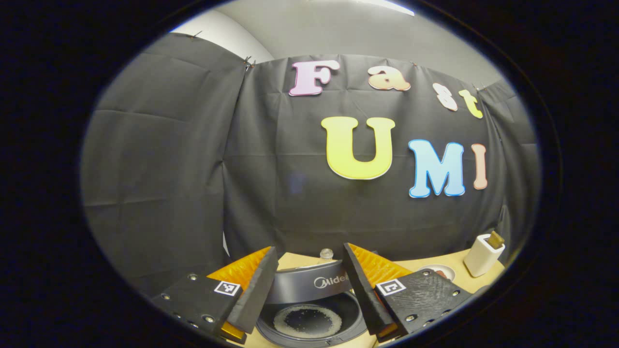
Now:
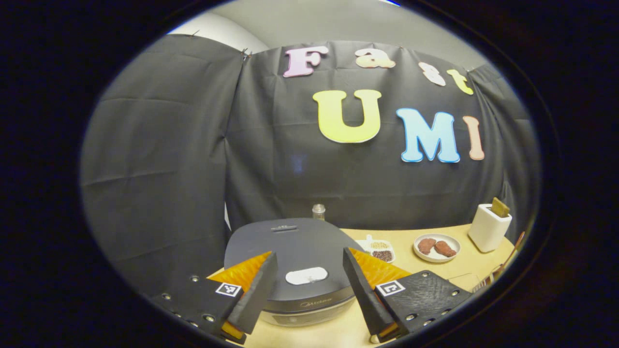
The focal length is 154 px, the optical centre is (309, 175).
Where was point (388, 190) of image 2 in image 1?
[393, 225]
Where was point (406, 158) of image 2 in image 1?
[414, 194]
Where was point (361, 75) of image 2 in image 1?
[374, 99]
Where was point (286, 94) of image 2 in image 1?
[291, 116]
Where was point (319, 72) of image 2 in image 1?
[328, 92]
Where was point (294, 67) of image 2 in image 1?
[301, 85]
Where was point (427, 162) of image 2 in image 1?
[433, 197]
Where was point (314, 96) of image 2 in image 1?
[323, 123]
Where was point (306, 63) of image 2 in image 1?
[315, 80]
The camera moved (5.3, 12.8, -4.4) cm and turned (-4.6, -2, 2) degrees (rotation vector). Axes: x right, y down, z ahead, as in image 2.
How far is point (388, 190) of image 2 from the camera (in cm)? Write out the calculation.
In image 1: (393, 225)
Lens distortion: too large to triangulate
Depth ≈ 68.0 cm
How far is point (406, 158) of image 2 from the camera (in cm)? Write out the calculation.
In image 1: (414, 194)
Lens distortion: too large to triangulate
Depth ≈ 64.6 cm
